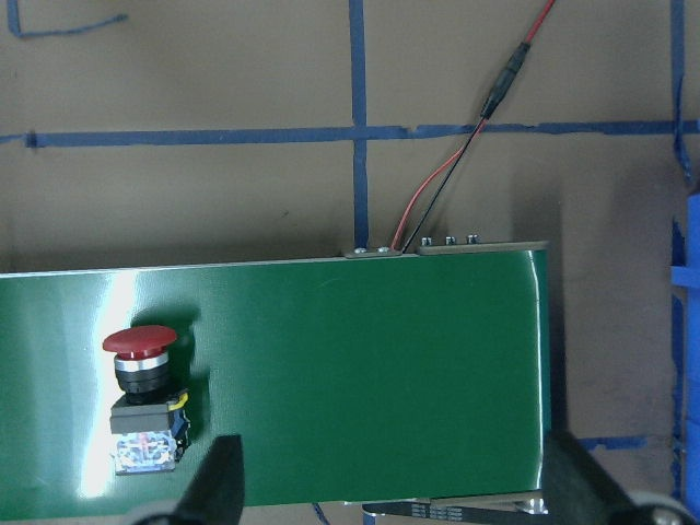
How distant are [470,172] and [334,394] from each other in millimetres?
187

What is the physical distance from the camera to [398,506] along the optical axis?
33.4 cm

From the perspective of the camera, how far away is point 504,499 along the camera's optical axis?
0.313 meters

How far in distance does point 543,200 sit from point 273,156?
200 mm

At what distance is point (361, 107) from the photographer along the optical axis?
0.368 meters

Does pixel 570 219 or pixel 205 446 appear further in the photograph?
pixel 570 219

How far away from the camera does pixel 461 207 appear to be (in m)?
0.375

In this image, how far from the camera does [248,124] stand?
1.202ft

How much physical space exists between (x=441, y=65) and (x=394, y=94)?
0.131 feet

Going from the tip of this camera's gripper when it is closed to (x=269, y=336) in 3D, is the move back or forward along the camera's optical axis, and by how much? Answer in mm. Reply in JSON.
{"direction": "forward", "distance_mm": 146}

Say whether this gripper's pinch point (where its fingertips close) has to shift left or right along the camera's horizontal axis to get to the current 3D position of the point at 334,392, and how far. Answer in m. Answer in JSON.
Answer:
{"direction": "left", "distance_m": 0.023}

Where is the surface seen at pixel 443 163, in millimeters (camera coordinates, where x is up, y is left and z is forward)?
(72, -67, 372)

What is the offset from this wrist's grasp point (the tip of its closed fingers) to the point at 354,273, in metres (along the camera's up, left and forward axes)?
(0.051, 0.010, 0.145)

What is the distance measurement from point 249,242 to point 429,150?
0.483 feet

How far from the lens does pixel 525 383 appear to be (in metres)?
0.312

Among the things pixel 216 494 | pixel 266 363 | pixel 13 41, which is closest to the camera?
pixel 216 494

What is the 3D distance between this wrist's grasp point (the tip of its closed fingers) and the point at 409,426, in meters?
0.159

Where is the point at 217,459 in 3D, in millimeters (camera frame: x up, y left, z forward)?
(-50, 35, 130)

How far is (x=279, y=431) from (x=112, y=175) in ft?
0.713

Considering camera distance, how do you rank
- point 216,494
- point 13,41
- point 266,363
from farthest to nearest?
point 13,41
point 266,363
point 216,494

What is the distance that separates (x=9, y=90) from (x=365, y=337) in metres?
0.308

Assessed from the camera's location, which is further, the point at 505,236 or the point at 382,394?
the point at 505,236

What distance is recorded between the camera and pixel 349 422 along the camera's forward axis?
1.019 ft

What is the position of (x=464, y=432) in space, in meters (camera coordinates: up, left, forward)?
(-0.104, -0.069, 0.312)

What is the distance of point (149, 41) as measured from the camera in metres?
0.361

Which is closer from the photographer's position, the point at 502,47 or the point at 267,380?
the point at 267,380

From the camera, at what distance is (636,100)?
14.67 inches
